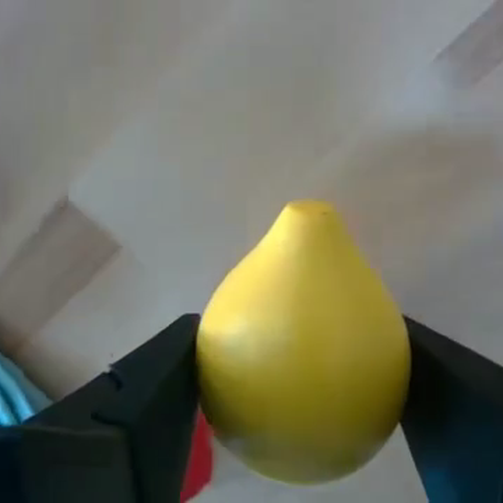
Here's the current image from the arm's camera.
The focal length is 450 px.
**How far are the tips of the gripper jaws from the yellow lemon at (303, 343) (mm)?**
31

